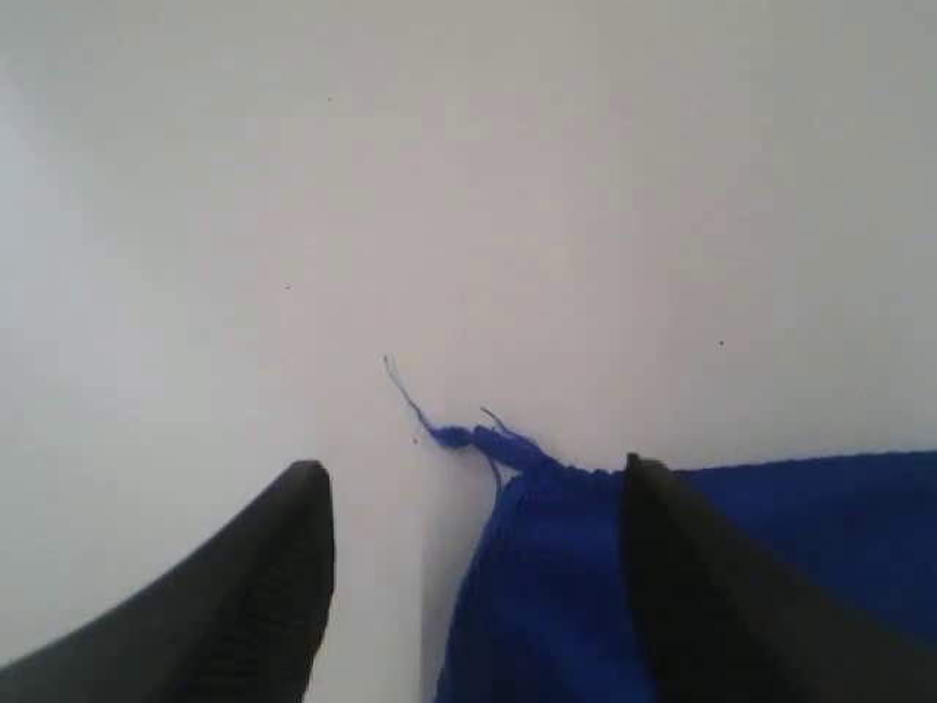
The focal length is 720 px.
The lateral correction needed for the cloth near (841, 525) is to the right.
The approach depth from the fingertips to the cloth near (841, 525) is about 3.9 cm.
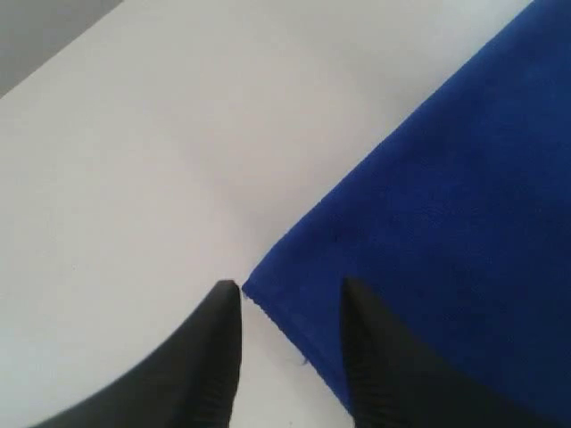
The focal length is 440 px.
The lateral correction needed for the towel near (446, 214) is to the right.
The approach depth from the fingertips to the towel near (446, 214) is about 7.9 cm.
